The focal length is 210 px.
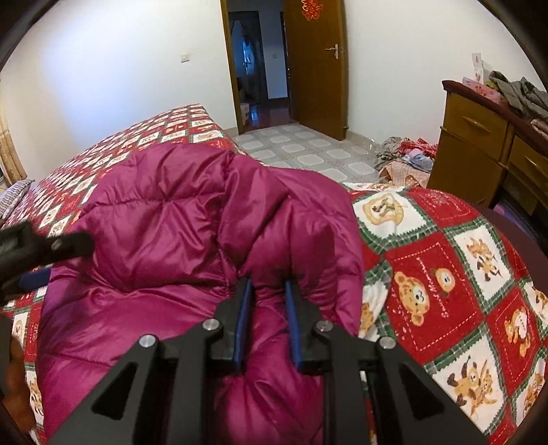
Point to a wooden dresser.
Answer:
(480, 144)

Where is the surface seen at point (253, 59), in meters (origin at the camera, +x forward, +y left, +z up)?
(2.679, 0.243, 2.976)

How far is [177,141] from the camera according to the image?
0.469 metres

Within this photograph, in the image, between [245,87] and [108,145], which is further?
[245,87]

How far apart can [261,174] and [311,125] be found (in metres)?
2.513

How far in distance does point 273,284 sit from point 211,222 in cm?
5.2

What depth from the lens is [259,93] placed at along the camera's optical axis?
3.136 m

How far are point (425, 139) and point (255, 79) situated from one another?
3.067 m

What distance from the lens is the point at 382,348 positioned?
6.0cm

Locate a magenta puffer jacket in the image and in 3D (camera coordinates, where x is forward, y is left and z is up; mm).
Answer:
(164,233), at (121, 65, 0)

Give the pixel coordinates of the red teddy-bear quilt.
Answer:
(462, 274)

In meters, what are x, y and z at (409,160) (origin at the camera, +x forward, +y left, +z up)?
(1.005, -0.855, 0.440)

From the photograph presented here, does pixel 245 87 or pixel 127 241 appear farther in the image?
pixel 245 87

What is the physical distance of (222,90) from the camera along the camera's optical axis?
180.7 cm

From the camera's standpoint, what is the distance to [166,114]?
0.886m

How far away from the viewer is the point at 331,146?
1.805 metres

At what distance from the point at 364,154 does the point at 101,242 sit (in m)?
1.944

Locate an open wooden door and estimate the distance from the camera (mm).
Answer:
(315, 68), 1650 mm

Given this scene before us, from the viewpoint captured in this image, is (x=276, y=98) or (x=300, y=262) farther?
(x=276, y=98)

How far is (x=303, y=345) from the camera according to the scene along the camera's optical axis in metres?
0.069

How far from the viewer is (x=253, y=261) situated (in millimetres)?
111
